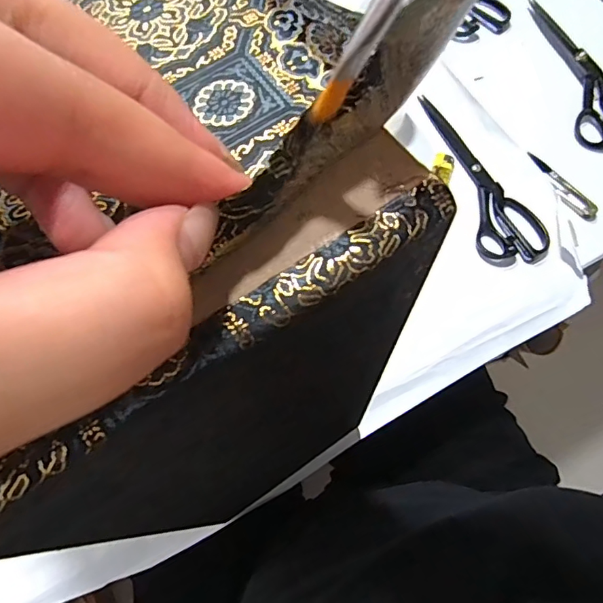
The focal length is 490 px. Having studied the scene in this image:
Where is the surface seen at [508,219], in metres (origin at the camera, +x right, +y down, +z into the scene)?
(0.223, -0.088, 0.524)

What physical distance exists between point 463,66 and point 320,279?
2.022 feet

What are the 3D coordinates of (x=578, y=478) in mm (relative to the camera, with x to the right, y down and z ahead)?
(652, 416, 1145)

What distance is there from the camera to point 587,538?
0.23m

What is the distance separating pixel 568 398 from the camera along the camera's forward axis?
1.20 m

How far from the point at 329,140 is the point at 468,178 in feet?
1.58

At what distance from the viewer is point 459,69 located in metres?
0.62

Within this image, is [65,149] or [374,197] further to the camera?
[374,197]

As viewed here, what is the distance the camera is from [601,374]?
119.7cm

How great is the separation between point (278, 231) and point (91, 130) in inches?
2.07

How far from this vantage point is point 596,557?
0.22 m

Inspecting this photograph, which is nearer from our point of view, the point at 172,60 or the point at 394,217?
the point at 394,217

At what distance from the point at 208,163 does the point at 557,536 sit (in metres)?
0.25

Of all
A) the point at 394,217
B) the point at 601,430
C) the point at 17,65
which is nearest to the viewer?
the point at 17,65

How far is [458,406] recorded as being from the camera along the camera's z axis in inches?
22.34

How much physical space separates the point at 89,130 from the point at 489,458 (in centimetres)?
57.2

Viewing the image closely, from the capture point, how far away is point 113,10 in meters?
0.15

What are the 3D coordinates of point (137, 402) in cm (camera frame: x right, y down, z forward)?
(-3.6, 2.2, 10.6)

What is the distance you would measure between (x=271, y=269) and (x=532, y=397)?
127.1 cm

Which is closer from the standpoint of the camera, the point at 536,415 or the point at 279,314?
the point at 279,314

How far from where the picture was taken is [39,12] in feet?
0.30

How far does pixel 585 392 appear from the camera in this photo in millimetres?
1191

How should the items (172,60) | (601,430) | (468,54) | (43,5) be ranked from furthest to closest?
(601,430)
(468,54)
(172,60)
(43,5)
